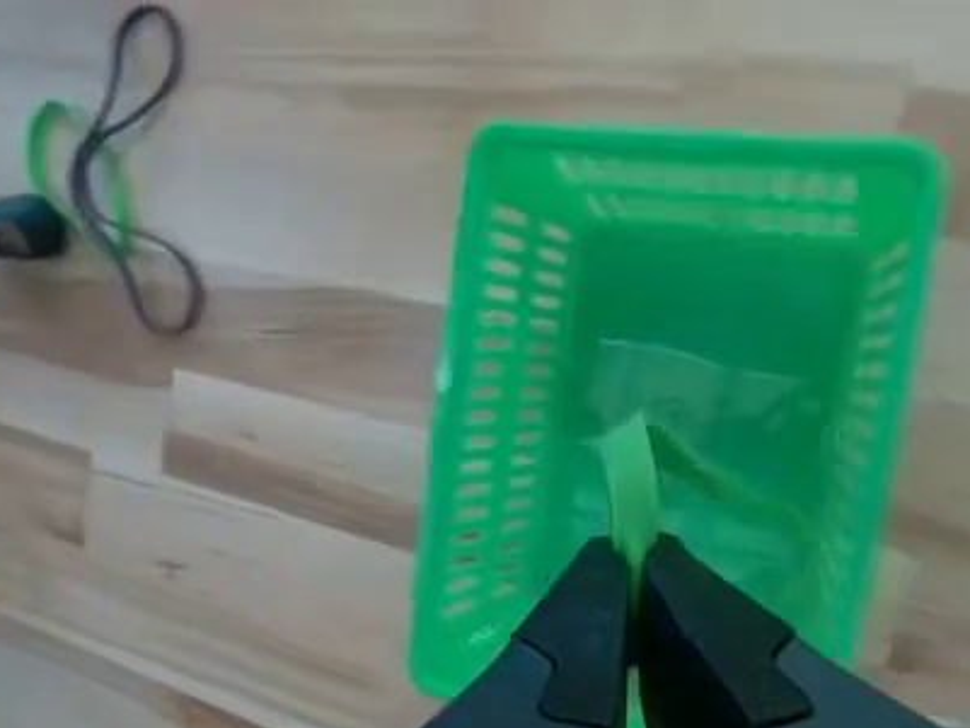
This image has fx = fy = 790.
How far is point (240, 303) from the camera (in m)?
0.298
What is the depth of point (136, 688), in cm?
33.1
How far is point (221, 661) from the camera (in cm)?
31.4
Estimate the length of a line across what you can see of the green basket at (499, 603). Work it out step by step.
Physical span ≈ 11.3 cm
Opposite edges: (436, 392), (898, 442)
Span in the image = √((898 - 436)² + (442 - 392)²) = 465 px
